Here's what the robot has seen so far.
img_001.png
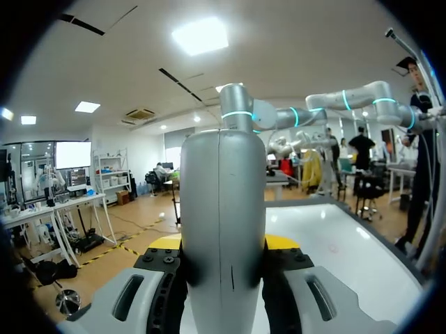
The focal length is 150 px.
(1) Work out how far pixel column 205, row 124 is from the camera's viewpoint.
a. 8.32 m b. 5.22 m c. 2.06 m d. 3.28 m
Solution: b
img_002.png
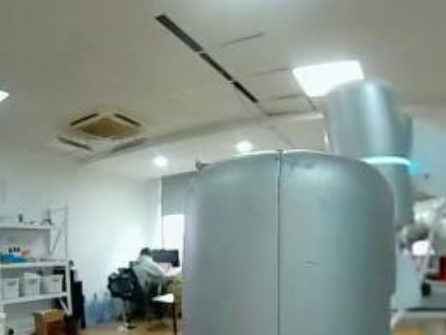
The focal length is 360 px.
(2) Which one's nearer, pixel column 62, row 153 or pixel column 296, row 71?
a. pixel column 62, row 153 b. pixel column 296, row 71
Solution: b
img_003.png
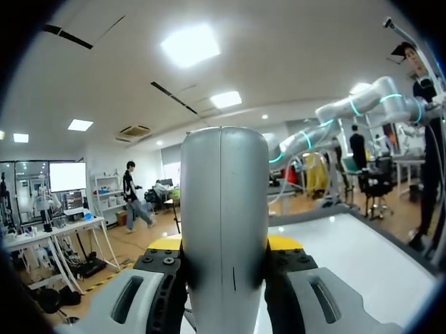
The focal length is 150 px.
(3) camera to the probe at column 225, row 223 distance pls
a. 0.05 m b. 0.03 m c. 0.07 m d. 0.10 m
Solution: c
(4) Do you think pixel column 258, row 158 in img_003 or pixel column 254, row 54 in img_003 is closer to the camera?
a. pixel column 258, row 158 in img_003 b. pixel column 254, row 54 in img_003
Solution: a
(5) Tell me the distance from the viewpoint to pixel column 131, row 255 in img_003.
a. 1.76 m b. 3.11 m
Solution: a
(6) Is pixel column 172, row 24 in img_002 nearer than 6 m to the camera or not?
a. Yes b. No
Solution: a
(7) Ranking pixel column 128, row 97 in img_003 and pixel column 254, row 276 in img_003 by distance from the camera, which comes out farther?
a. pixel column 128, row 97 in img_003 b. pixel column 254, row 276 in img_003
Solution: a
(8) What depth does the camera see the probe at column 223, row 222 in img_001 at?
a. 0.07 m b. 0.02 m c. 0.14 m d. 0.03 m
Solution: a
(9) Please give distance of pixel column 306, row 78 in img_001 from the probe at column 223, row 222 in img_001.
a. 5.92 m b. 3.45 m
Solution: b
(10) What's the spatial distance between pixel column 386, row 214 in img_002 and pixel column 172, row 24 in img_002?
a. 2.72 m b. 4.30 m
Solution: a
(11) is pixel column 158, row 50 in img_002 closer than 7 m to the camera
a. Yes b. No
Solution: a
